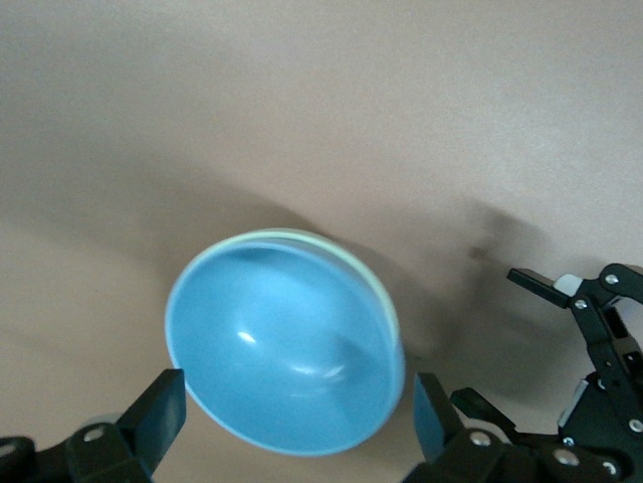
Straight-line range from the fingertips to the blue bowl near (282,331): 10.4 cm.
